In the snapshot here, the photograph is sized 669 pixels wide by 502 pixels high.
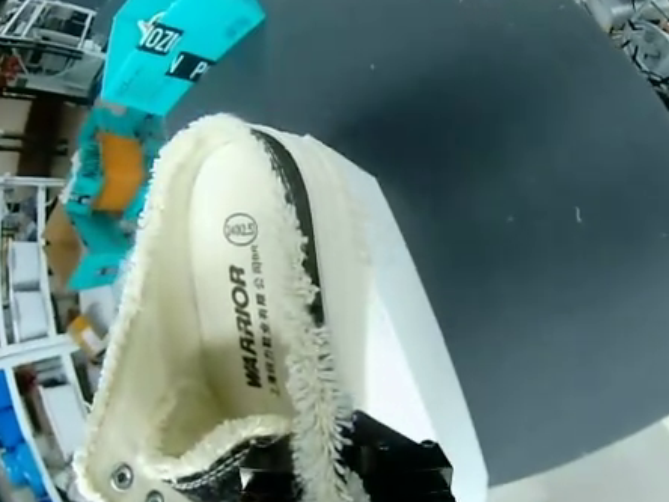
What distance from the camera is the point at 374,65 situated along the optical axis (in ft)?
1.172

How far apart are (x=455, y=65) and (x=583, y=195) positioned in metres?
0.203

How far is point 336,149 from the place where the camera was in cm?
37.5

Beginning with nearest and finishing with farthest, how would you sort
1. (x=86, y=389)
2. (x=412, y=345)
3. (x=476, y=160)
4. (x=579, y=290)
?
(x=412, y=345) → (x=579, y=290) → (x=476, y=160) → (x=86, y=389)

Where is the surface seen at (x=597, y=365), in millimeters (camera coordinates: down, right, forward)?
(105, 273, 230)

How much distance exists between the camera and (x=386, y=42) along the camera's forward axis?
0.351m

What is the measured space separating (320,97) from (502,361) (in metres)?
0.384

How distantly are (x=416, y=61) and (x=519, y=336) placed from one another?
336mm

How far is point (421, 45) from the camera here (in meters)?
0.330

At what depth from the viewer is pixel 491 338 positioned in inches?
11.27

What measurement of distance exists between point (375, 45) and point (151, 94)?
0.415 m

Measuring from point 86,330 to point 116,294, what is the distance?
0.290 m

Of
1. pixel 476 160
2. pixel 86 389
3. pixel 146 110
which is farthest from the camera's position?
pixel 86 389

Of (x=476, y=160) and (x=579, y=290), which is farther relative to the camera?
(x=476, y=160)

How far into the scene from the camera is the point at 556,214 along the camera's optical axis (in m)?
0.263

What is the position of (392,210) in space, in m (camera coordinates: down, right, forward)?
(-0.045, 0.062, 0.341)

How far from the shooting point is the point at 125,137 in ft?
4.807

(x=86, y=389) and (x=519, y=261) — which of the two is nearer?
(x=519, y=261)

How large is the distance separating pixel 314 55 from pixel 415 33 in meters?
0.145

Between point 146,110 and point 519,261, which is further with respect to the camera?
point 146,110

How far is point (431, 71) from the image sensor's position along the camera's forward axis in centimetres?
32.5

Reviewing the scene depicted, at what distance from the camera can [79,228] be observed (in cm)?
120.1

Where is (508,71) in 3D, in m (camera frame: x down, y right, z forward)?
(-0.216, 0.193, 0.284)
